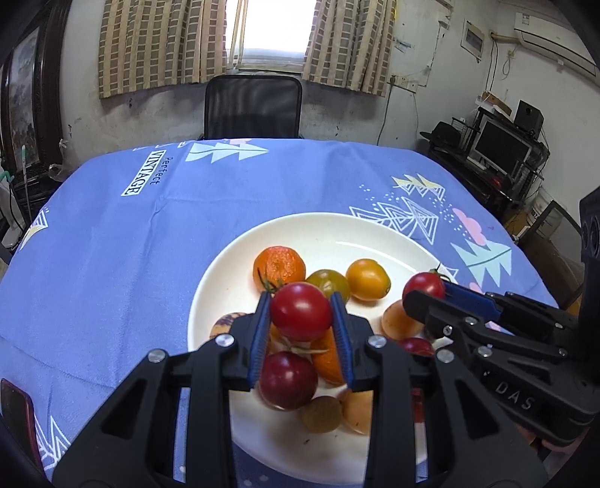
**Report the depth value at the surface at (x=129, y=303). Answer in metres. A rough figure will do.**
About 0.17 metres

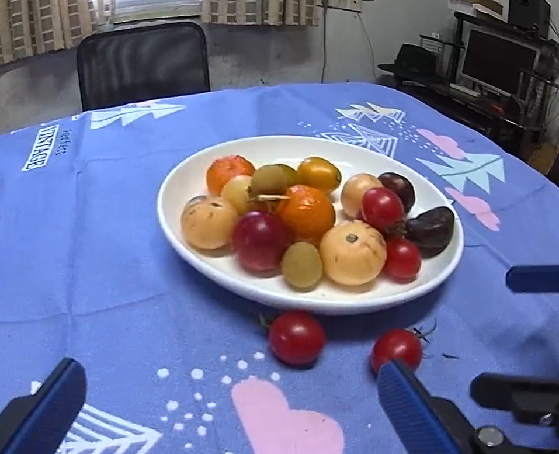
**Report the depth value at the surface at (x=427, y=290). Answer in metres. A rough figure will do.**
About 0.21 metres

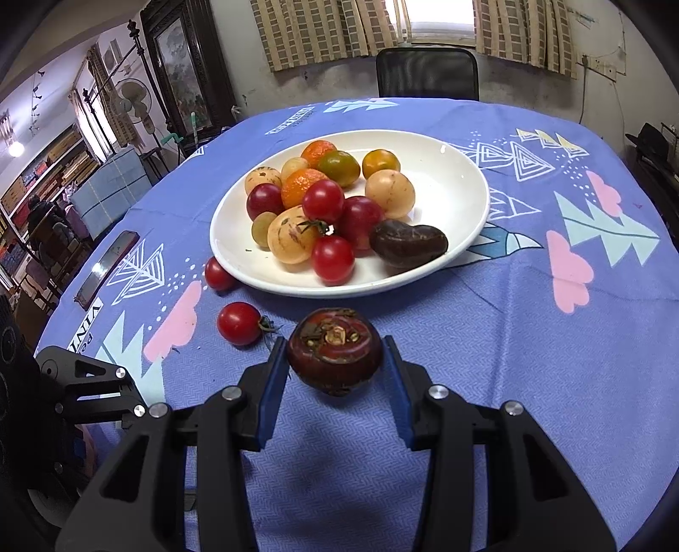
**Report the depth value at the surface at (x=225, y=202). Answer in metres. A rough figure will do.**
About 0.25 metres

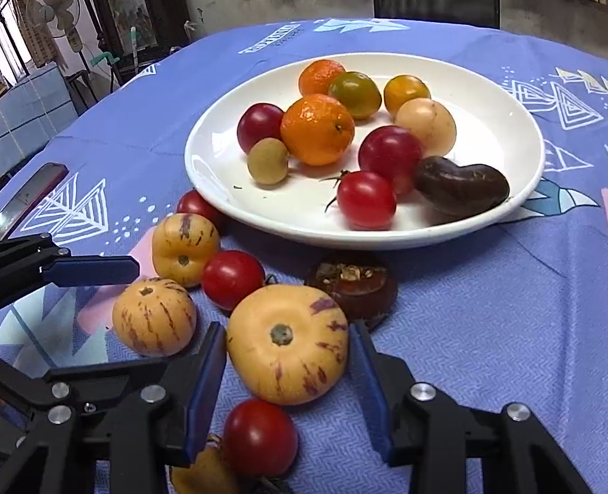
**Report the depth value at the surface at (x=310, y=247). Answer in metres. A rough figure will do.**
About 0.18 metres

